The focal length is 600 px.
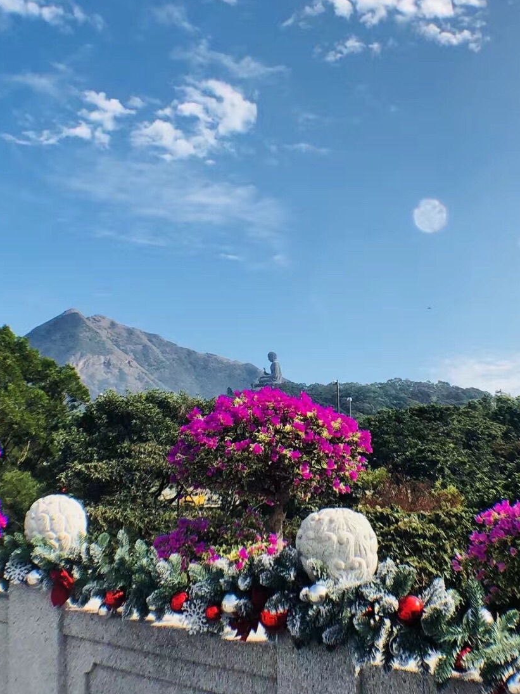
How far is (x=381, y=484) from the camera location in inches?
478

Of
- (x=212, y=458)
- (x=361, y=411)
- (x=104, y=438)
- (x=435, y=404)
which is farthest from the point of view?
(x=361, y=411)

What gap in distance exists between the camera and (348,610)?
2.16m

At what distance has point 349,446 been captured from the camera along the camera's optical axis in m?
6.44

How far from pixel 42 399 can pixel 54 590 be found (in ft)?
38.6

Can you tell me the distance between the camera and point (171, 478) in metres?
7.75

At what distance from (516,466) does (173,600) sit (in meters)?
12.4

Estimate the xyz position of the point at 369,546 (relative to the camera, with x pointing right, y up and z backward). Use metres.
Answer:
(0.44, -0.81, -2.43)

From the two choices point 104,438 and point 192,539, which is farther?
point 104,438

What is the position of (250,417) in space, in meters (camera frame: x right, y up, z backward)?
(-0.10, -0.73, -6.22)

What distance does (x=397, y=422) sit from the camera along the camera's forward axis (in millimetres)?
17474

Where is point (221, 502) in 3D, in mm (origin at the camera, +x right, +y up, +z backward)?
(-504, -2080, -8006)

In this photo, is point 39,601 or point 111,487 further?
point 111,487

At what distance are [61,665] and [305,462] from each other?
358 centimetres

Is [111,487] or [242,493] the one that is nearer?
[242,493]

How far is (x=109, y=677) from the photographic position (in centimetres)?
279

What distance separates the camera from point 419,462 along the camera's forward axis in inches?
535

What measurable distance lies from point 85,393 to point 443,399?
5605 cm

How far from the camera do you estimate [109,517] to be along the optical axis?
32.7 feet

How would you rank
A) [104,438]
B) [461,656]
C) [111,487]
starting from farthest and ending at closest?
1. [104,438]
2. [111,487]
3. [461,656]

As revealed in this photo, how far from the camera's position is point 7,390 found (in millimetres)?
13190

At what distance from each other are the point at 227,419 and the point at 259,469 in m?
0.63

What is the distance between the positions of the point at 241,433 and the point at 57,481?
8428mm
